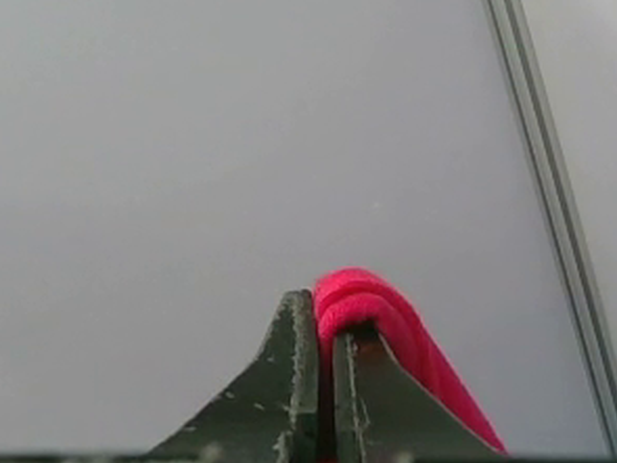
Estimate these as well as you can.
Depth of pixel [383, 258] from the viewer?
~91.9 cm
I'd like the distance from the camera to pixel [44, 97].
~79.3 cm
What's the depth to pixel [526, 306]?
~98.2 cm
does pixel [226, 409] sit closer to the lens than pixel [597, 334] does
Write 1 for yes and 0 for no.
1
